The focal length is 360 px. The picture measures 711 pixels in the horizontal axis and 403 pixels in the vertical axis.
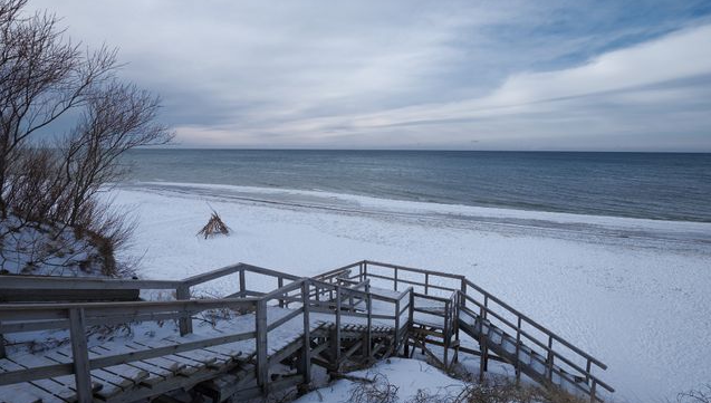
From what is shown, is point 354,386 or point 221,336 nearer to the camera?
point 221,336

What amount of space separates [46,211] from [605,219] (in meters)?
34.9

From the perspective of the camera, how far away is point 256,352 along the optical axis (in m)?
4.94

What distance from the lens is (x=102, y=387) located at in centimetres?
335

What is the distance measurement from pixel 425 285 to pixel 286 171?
224ft

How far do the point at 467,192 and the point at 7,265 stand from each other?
44928 millimetres

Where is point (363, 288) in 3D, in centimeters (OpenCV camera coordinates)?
(22, 241, 1001)

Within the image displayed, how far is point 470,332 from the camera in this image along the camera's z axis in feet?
32.7

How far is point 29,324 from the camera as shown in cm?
313

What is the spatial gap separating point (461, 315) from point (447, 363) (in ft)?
4.75

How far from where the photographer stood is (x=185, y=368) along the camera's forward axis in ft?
13.4

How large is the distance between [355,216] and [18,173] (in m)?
23.0

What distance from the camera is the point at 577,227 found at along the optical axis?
26.7 metres

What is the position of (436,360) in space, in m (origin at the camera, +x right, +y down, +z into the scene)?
(2.20, 4.26, 9.68)

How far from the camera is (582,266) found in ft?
59.8

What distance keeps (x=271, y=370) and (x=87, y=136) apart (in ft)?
24.1

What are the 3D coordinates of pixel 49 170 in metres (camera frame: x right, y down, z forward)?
(-7.18, -0.74, 8.64)

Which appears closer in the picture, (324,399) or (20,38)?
(324,399)

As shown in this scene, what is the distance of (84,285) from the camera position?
13.1 feet

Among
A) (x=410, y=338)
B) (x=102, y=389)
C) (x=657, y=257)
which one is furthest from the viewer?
(x=657, y=257)

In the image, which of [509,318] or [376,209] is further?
[376,209]

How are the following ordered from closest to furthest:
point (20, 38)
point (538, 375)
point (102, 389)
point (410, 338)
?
point (102, 389), point (20, 38), point (538, 375), point (410, 338)

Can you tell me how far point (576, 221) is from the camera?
28580 millimetres
